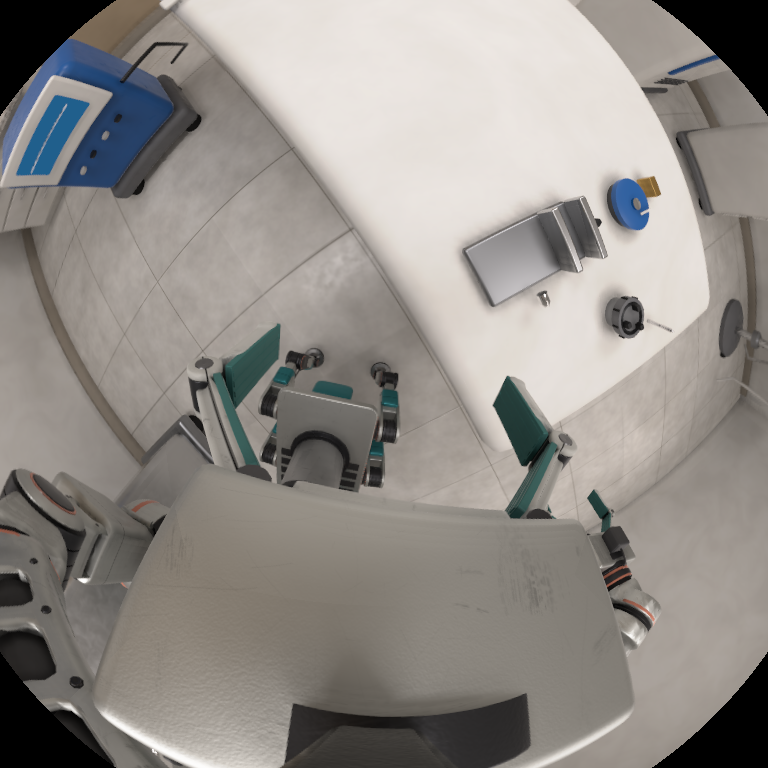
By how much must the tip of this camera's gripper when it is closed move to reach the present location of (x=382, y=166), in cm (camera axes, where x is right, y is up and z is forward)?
(-0.9, 38.9, 24.1)

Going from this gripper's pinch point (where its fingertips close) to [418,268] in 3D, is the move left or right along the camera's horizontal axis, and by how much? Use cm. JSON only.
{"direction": "right", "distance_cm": 5.9}

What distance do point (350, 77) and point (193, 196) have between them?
1.14 m

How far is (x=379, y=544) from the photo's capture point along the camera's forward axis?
0.04m

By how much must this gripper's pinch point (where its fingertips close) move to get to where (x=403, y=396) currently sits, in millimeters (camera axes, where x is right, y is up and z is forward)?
(91, -74, 1234)

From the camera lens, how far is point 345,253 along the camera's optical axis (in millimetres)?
1119

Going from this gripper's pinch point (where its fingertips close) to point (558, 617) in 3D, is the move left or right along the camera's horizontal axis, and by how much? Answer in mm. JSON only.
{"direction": "right", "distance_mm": 27}

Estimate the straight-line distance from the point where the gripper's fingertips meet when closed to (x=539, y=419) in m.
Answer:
0.09

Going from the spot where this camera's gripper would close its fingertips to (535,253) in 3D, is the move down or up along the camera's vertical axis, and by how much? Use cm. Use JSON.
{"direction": "up", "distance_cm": 24.1}

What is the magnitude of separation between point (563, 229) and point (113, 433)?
2767 mm

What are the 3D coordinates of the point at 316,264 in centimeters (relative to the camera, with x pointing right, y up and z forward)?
(-29.6, 52.4, 113.9)

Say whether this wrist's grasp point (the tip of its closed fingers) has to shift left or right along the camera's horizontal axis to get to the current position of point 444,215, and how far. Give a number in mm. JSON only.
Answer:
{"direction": "right", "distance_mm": 106}

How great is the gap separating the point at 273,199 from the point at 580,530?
139.2 cm

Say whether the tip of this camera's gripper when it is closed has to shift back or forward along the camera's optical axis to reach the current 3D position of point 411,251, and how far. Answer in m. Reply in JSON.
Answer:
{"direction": "forward", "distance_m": 0.312}

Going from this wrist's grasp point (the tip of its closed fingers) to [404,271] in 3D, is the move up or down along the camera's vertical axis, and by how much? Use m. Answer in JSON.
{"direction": "up", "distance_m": 0.203}

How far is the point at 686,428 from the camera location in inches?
59.79

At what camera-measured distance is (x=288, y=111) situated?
0.35 m

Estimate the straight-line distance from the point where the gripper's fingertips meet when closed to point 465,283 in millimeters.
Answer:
410

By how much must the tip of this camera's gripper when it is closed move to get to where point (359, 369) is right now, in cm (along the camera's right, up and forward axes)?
(-12.3, 5.8, 117.6)

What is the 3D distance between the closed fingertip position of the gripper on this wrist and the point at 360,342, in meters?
1.14
